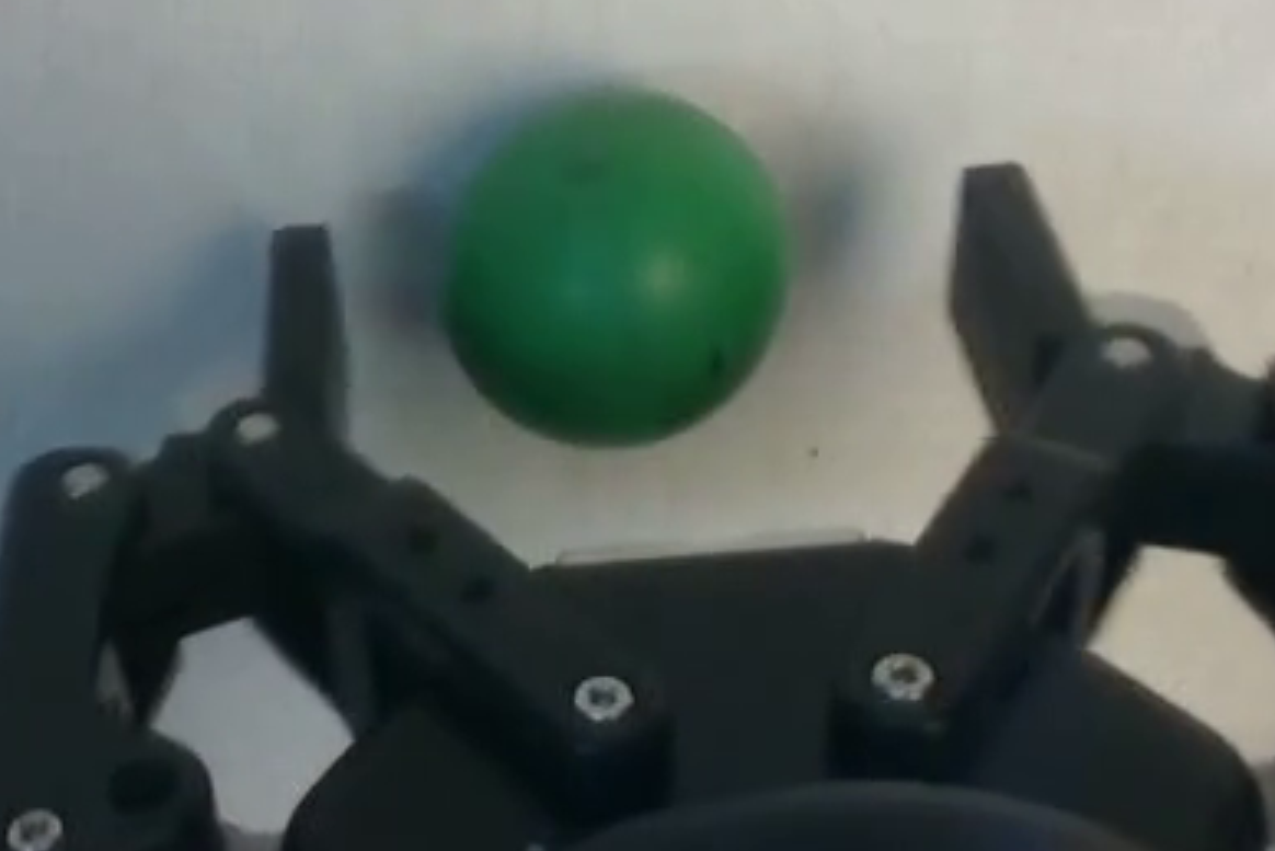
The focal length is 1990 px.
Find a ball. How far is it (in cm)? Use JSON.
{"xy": [616, 264], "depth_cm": 22.9}
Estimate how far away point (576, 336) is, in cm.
23.2
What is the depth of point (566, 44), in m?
0.254
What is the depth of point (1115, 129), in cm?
26.7
